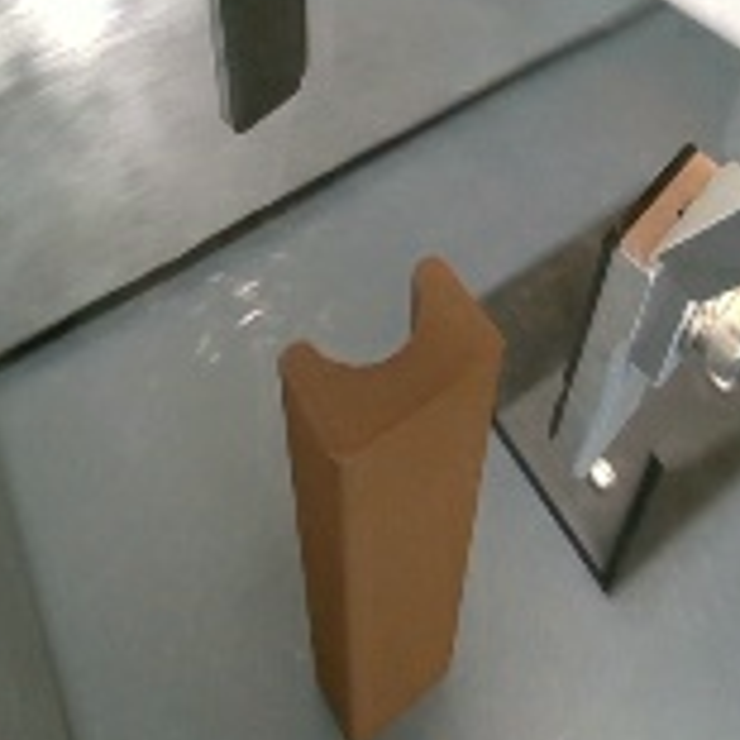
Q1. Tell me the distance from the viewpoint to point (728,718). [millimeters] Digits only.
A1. 287

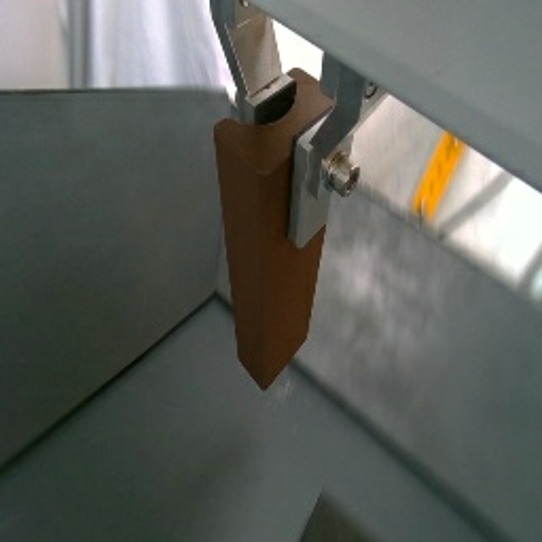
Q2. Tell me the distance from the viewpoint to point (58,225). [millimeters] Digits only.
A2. 293

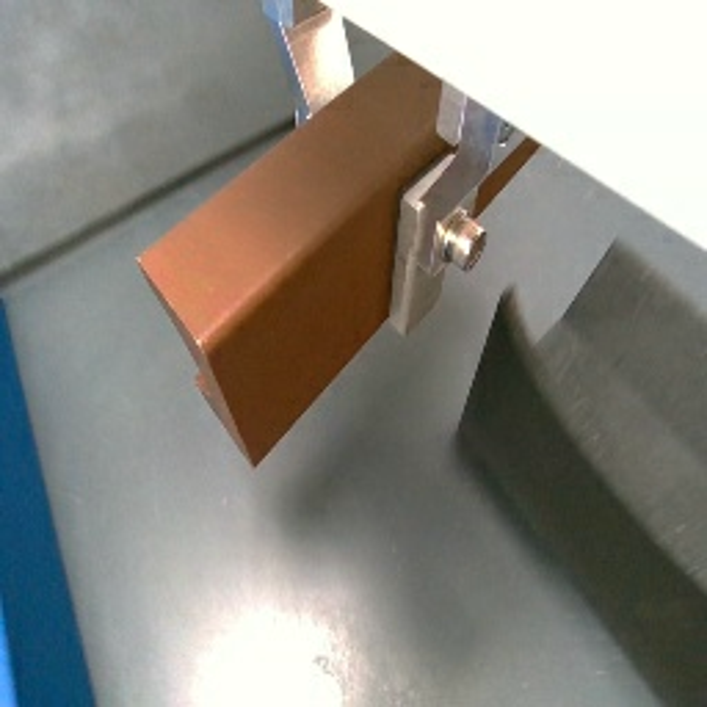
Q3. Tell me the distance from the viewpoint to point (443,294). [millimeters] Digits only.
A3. 251

